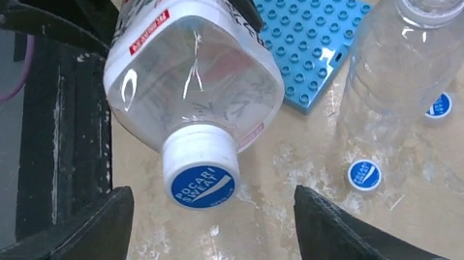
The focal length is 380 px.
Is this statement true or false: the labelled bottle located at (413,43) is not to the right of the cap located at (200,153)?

false

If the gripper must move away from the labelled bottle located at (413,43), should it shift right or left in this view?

left

